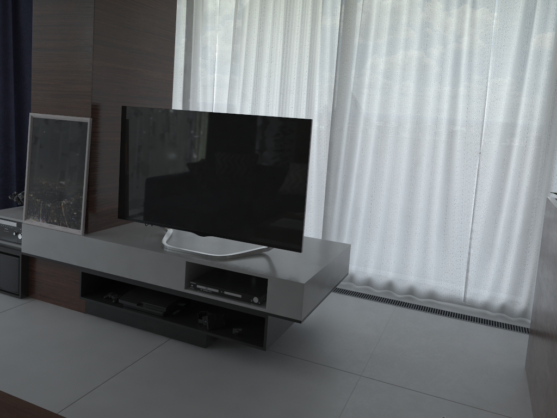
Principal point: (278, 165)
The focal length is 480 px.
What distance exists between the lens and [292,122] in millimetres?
2501

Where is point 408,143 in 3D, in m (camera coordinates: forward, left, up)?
(3.60, -0.98, 0.17)

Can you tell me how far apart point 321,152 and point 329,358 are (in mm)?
1705

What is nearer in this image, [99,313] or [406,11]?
[99,313]

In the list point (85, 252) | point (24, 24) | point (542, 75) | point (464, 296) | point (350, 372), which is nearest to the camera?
point (350, 372)

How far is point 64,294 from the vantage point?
3028mm

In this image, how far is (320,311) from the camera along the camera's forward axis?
3.26 m

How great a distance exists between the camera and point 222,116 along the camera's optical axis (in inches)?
105

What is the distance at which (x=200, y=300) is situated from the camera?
2557mm

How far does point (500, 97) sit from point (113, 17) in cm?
260

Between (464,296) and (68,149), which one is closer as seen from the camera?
(68,149)

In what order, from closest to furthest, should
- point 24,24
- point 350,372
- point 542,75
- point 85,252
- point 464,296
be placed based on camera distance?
1. point 350,372
2. point 85,252
3. point 542,75
4. point 464,296
5. point 24,24

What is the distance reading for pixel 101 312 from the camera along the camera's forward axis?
2914 mm

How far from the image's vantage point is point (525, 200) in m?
3.32

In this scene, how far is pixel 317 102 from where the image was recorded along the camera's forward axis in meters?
3.89

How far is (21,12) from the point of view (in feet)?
13.6

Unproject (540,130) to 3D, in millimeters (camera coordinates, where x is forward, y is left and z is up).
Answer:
(3241, -1767, 237)

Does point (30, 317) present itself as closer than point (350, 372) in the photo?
No

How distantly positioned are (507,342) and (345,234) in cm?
134

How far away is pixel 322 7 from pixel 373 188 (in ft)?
4.80

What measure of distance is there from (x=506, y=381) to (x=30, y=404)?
2.24 metres

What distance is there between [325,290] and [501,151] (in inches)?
64.5

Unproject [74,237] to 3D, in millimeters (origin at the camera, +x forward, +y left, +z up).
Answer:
(2885, 1227, -426)
